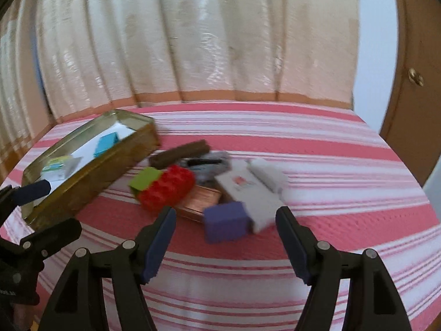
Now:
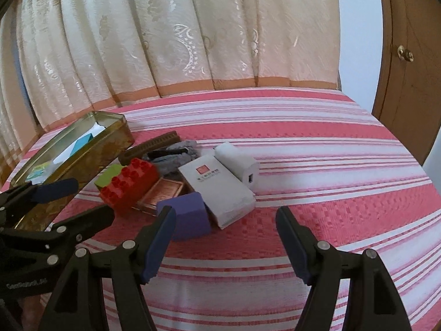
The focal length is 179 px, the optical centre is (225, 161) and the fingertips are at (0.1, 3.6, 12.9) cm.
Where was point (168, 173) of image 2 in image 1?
[204, 181]
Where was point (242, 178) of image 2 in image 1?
[274, 190]
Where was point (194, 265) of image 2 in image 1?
[217, 263]
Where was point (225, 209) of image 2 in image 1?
[262, 217]
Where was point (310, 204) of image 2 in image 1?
[326, 215]
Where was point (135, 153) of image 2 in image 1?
[167, 157]
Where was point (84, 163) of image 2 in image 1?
[112, 163]
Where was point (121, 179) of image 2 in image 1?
[161, 184]
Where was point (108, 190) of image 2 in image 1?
[148, 194]
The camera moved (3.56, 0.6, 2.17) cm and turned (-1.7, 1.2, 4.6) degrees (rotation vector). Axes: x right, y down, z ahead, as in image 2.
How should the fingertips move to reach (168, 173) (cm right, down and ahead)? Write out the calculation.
In image 1: (204, 181)
Lens distortion: small
With the camera's turn undone = (204, 181) rotated by (1.7, -1.2, -4.6) degrees = (202, 177)
Parallax in x = 202 - 168 = 34 px
Pixels from centre = 202 - 225 = -23 px
Depth = (focal length × move right - pixels from centre × move ahead) / parallax = (179 × 3.56 - (-23) × 2.17) / 34 = (637.24 - (-49.91)) / 34 = 687.15 / 34 = 20.2 cm
Right of the camera ≈ -6.7 cm
Down from the camera ≈ 1.3 cm
From the fingertips = (right, down, depth) - fingertips = (-6.7, 1.3, 20.2) - (0.1, 3.6, 12.9) = (-6.8, -2.3, 7.3) cm
Between the fingers? no
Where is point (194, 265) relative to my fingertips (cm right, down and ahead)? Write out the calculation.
In image 1: (217, 263)
Lens distortion: too large to triangulate
Depth ≈ 13.0 cm
Right of the camera ≈ -2.6 cm
Down from the camera ≈ 8.6 cm
From the fingertips = (right, down, depth) - fingertips = (-2.6, 8.6, 13.0) - (0.1, 3.6, 12.9) = (-2.7, 5.0, 0.1) cm
Between the fingers? no
